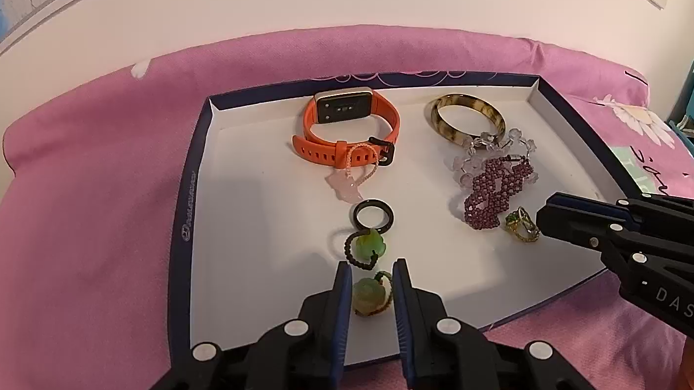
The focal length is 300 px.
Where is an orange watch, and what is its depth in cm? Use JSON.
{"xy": [346, 121], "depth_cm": 21.9}
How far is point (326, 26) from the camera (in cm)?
25.6
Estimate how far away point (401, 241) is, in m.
0.160
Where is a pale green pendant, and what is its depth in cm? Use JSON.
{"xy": [370, 296], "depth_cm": 13.1}
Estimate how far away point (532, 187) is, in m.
0.193
